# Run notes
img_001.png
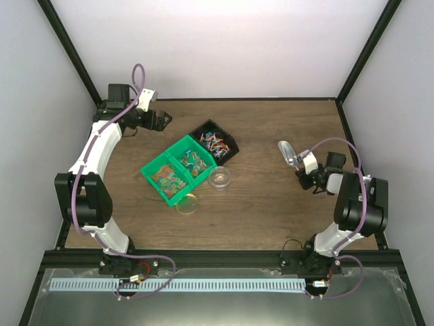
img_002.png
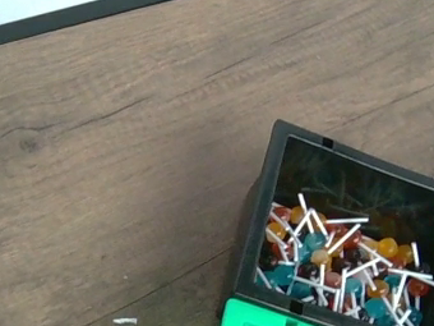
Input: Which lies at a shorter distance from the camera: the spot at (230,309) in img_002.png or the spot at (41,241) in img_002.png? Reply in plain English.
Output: Should be the spot at (230,309) in img_002.png.
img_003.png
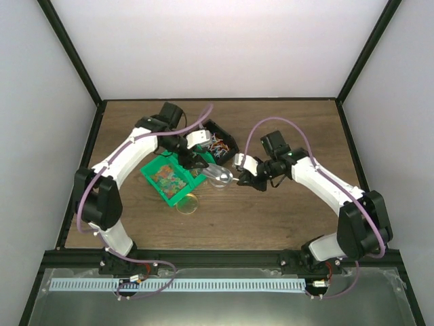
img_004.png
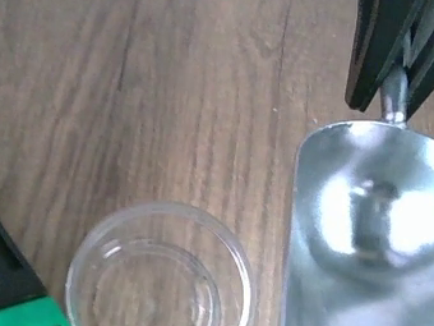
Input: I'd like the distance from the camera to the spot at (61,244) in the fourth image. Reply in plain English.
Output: Close to 27.0 centimeters.
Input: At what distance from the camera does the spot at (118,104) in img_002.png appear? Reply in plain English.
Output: Maybe 39.3 centimeters.
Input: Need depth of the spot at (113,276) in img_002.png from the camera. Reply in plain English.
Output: It's about 32.2 centimeters away.
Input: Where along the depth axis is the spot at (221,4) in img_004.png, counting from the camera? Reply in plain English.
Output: The depth is 36.5 centimeters.
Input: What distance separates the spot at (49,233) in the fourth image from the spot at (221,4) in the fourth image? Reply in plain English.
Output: Somewhere around 20.0 centimeters.
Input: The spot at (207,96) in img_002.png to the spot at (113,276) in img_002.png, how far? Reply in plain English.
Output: Around 17.2 centimeters.
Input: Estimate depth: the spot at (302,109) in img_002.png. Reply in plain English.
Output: Roughly 43.9 centimeters.
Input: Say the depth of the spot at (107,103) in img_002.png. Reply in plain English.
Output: Around 39.1 centimeters.
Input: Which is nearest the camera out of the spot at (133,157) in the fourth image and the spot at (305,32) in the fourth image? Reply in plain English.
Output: That's the spot at (133,157) in the fourth image.
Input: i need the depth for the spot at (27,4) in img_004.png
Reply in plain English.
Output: About 33.3 centimeters from the camera.
